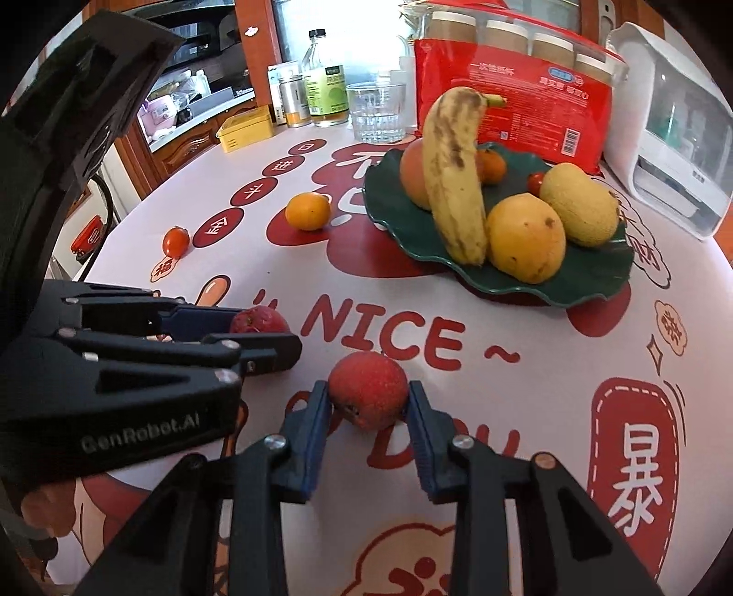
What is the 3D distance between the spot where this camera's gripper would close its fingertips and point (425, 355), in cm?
3.7

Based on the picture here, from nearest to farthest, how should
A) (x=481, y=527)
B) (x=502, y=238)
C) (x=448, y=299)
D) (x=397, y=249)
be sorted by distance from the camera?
(x=481, y=527), (x=502, y=238), (x=448, y=299), (x=397, y=249)

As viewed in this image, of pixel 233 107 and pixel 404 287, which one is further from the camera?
pixel 233 107

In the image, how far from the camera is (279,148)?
0.367 meters

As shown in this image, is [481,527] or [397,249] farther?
[397,249]

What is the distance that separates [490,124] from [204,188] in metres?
0.396

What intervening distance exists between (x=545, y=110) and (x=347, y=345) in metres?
0.369

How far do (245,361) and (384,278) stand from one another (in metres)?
0.106

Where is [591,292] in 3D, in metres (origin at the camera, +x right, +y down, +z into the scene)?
(0.134, -0.014, 0.128)

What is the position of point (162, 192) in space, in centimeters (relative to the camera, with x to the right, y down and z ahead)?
(-35.7, -21.4, 35.6)

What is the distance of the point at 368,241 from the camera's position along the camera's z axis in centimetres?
20.2

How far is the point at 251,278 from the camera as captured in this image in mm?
190

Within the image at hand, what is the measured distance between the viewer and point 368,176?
21.2 centimetres

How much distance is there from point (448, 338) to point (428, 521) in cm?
9.5

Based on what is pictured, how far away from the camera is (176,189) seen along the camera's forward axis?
346mm

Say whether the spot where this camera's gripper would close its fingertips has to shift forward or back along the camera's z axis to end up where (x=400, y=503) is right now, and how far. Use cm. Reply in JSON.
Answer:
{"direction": "back", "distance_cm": 2.7}

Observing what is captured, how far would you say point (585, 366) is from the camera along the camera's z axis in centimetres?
12.7

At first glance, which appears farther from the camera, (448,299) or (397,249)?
(397,249)

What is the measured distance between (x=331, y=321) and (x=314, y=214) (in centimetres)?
8.8

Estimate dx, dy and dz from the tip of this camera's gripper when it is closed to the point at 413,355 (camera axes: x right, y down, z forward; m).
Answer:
(0.023, -0.016, 0.016)

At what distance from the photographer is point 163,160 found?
0.868 m

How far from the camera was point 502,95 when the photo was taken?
0.232 meters

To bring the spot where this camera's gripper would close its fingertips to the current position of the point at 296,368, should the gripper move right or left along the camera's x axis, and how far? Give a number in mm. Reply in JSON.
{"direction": "left", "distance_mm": 40}

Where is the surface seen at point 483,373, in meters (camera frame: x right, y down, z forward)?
(0.060, 0.030, 0.134)

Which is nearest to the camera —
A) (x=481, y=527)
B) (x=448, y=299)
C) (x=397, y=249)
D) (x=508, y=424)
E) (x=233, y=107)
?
(x=481, y=527)

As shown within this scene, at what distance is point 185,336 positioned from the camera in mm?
118

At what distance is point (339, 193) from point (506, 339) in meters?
0.199
